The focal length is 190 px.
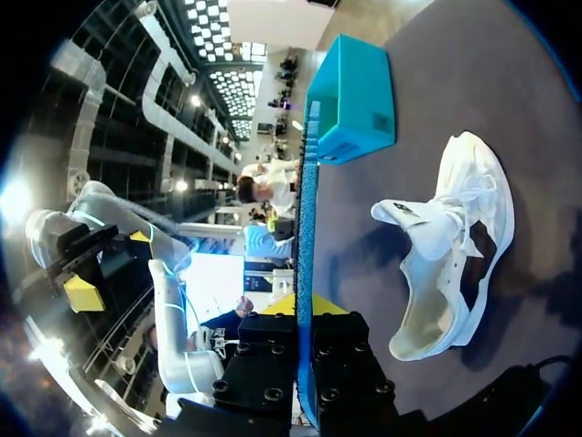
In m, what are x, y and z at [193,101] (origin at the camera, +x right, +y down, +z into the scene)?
(-4.139, -4.860, 6.195)

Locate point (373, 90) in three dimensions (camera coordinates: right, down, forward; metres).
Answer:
(0.178, -0.288, 0.331)

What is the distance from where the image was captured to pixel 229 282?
1805 mm

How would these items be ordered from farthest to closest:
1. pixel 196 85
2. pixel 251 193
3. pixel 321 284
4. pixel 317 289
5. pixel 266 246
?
pixel 196 85 > pixel 266 246 > pixel 251 193 > pixel 317 289 > pixel 321 284

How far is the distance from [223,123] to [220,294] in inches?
316.78

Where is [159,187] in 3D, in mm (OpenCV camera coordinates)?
(-4719, -1130, 5683)

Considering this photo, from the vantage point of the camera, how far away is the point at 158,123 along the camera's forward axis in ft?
15.485

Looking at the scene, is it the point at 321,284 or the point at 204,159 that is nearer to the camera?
the point at 321,284

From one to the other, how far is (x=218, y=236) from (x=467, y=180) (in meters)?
7.079

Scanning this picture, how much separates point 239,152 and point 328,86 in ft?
26.264

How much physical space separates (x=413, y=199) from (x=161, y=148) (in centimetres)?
736.6

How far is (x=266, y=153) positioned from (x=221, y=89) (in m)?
3.700

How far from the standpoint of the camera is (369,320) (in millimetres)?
406

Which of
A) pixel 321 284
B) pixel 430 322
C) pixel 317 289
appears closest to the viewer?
pixel 430 322

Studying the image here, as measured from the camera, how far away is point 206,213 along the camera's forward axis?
301.29 inches

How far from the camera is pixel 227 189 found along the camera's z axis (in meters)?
7.951

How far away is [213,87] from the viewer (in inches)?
256.54

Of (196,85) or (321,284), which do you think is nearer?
(321,284)

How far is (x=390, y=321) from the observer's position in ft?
1.074

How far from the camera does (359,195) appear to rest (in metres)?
0.524

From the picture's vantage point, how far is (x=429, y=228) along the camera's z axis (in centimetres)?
11.8

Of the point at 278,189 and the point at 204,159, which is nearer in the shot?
the point at 278,189

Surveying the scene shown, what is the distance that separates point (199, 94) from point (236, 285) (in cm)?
818.3
